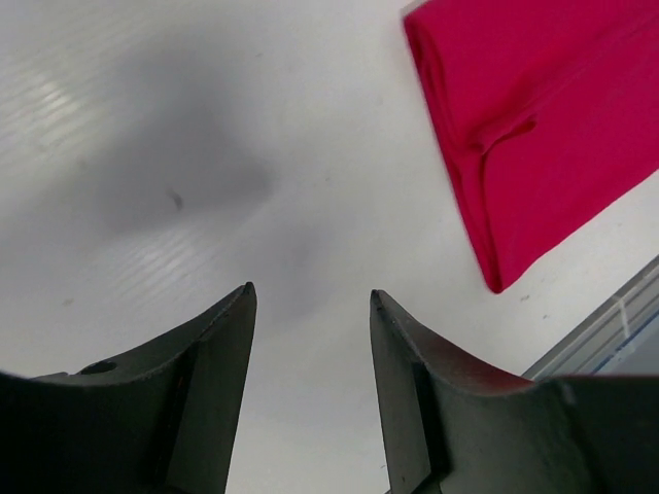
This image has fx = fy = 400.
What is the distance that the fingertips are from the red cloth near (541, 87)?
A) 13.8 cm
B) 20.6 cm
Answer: B)
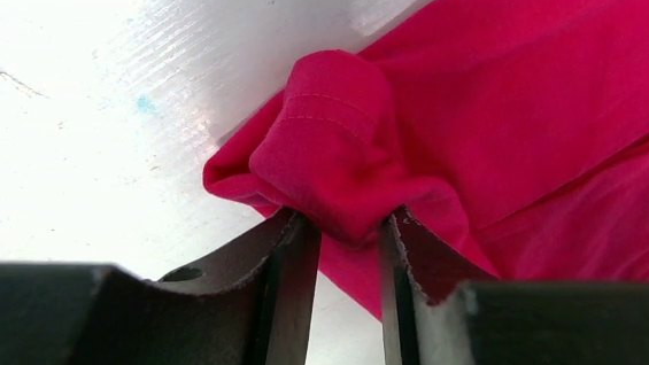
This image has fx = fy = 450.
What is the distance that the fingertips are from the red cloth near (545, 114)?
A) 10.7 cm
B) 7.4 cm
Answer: B)
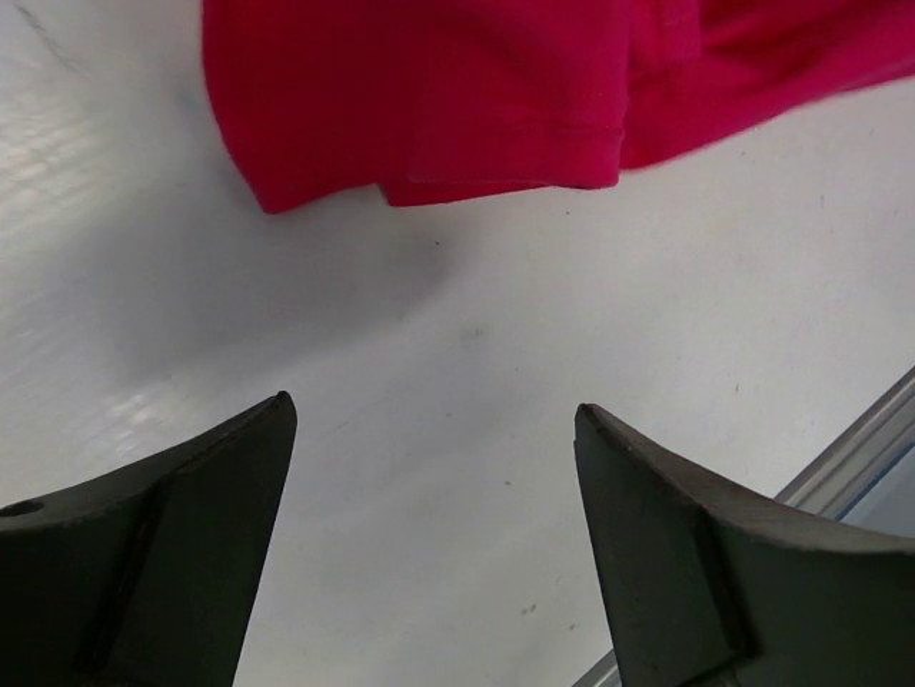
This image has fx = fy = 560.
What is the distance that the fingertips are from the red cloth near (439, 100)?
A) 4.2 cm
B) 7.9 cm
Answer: B)
